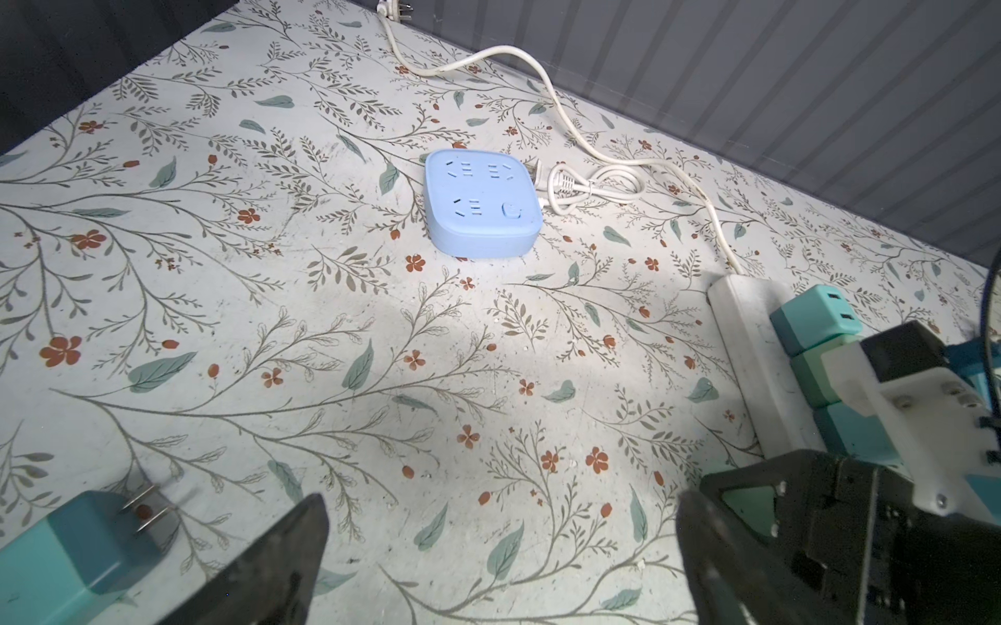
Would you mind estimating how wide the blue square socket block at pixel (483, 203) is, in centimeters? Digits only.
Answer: 9.9
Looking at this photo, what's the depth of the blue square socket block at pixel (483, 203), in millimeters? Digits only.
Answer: 297
